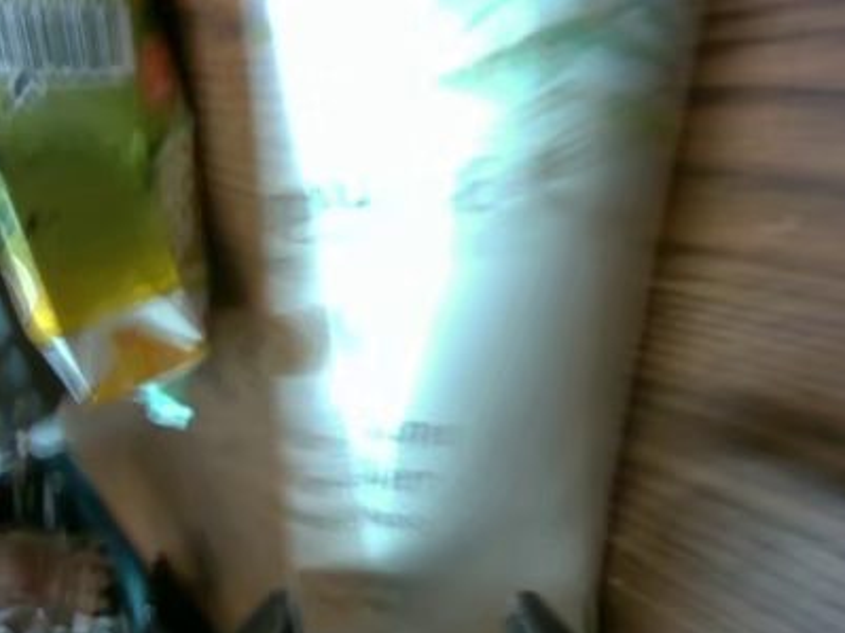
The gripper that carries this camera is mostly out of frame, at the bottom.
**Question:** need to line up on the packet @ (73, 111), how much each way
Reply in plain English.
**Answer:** That's 8.5 cm to the left and 6.0 cm up.

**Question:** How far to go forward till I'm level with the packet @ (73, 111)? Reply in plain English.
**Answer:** It's 11.7 cm.

